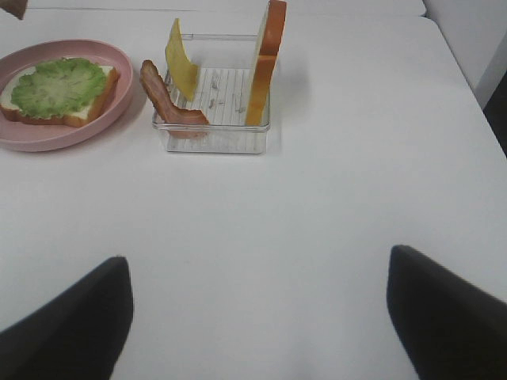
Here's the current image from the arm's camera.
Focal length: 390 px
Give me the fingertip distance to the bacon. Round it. 37 cm.
